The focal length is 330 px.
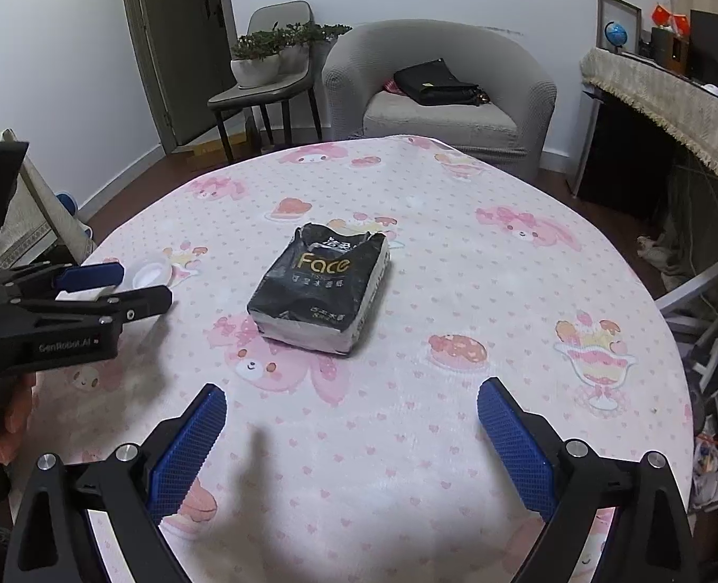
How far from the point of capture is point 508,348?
0.151 meters

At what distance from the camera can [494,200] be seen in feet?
0.796

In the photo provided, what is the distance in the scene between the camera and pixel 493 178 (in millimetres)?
269

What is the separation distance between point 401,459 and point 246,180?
0.279 metres

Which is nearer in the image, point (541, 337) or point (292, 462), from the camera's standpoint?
point (292, 462)

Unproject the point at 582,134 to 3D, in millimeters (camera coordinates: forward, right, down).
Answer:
(1033, 970, -675)

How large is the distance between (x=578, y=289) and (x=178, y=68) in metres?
2.690

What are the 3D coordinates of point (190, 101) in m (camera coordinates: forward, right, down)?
(1.947, -1.289, -1.477)

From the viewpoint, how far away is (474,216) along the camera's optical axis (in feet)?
0.750

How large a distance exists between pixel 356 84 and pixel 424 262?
852 mm

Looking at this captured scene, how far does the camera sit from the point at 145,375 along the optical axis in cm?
15.2

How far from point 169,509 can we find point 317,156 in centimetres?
32.0

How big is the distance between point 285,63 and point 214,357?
149.7 cm

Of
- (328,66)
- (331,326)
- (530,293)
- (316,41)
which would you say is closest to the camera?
(331,326)

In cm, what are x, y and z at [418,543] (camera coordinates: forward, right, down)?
(9.5, 2.3, 9.6)

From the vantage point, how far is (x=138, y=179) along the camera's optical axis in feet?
5.723

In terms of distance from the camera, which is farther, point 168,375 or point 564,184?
point 564,184

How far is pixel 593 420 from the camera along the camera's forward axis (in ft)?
0.384

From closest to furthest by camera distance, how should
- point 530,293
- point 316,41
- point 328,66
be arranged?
point 530,293, point 328,66, point 316,41

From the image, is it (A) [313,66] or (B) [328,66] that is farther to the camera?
(A) [313,66]

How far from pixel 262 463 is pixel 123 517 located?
0.085 meters

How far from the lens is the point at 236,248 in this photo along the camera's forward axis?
0.725 feet

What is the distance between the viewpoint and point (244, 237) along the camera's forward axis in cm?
22.9
